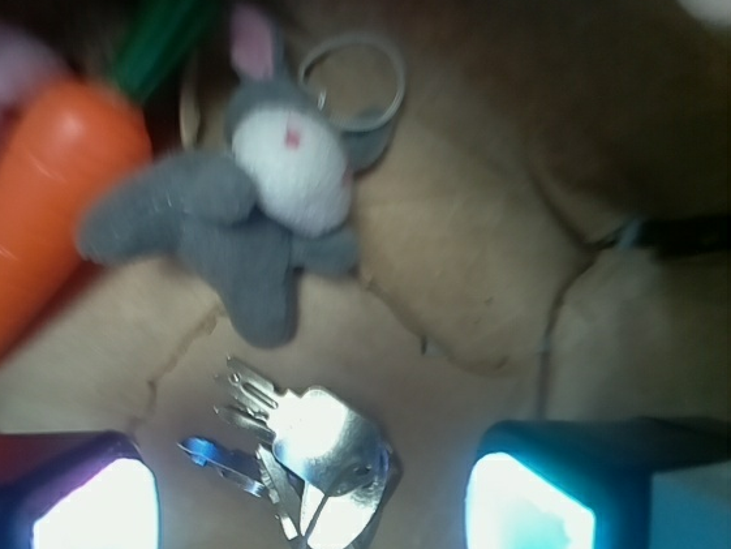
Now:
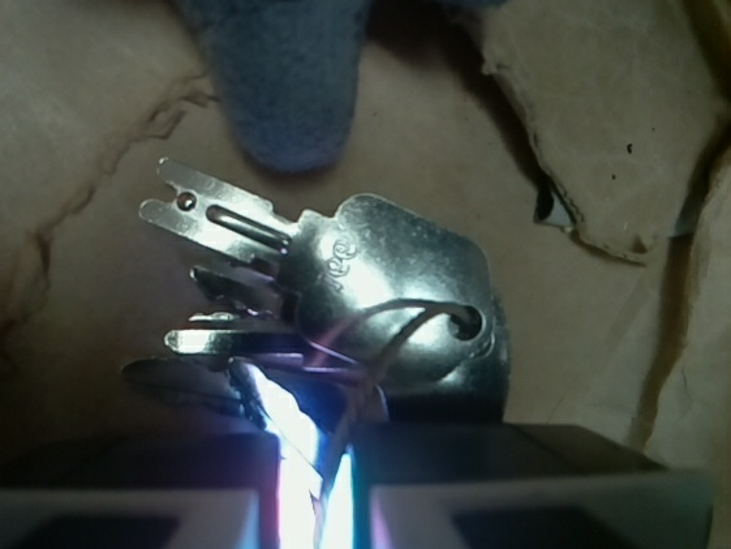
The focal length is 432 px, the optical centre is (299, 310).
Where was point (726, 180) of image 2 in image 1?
[566, 312]
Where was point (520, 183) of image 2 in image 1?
[407, 334]
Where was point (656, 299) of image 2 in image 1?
[534, 396]
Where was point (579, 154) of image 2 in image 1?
[448, 312]
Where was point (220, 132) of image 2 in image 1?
[234, 328]
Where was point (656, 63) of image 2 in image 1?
[507, 242]
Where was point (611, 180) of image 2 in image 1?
[474, 324]
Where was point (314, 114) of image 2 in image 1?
[269, 324]
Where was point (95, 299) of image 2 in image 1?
[177, 411]
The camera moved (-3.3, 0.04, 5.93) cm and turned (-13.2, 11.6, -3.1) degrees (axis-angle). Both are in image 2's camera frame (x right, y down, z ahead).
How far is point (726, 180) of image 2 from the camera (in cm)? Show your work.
In image 1: (566, 312)
Lens distortion: too large to triangulate
Estimated depth ≈ 7.8 cm
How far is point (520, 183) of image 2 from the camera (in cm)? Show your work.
In image 1: (407, 334)
Lens distortion: small
Without the rotation = (407, 334) rotated by (13.2, -11.6, 3.1) degrees = (319, 238)
Parallax in x = 319 − 520 = -201 px
Pixels from centre = 319 − 299 = 20 px
Depth = (focal length × move right − pixels from centre × move ahead) ÷ parallax = (432 × (-3.3) − 20 × 5.93) ÷ (-201) = (-1425.6 − 118.6) ÷ (-201) = -1544.2 ÷ (-201) = 7.7 cm
